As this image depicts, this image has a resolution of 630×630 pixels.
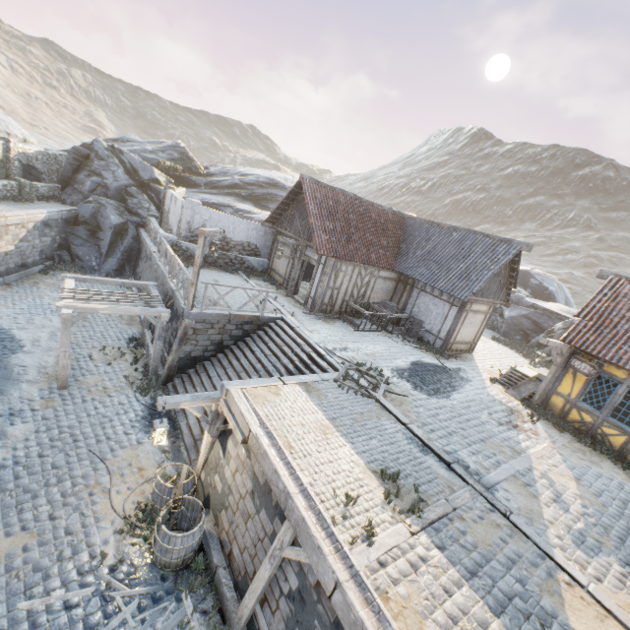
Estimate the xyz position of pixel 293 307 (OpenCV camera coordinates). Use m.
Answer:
(-1.04, -0.36, 15.55)

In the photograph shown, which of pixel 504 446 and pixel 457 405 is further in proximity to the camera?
pixel 457 405

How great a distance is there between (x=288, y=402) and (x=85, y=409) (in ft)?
23.2

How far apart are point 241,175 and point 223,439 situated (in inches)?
1182

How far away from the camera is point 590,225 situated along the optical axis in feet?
251

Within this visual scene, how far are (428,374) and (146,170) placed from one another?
79.3 ft

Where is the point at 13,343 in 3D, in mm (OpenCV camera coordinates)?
(-11546, 1074, 12055)

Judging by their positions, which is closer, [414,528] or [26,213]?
[414,528]

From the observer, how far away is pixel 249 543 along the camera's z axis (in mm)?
6488

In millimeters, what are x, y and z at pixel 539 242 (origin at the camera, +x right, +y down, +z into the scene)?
(50698, -16308, 71000)

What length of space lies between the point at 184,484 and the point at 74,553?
233 cm

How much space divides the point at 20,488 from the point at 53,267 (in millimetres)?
16227

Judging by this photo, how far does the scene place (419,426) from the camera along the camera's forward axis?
29.3 ft

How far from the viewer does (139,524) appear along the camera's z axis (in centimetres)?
740

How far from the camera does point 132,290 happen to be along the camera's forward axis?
757 inches

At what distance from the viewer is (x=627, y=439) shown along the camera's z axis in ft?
34.6

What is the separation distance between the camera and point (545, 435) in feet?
35.4

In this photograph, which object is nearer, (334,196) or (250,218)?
(334,196)

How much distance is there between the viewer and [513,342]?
2322 centimetres

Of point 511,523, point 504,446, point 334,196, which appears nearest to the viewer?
point 511,523

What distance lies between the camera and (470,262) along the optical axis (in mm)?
15180

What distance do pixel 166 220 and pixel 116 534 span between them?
18219 millimetres

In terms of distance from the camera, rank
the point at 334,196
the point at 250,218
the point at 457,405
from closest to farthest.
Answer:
1. the point at 457,405
2. the point at 334,196
3. the point at 250,218
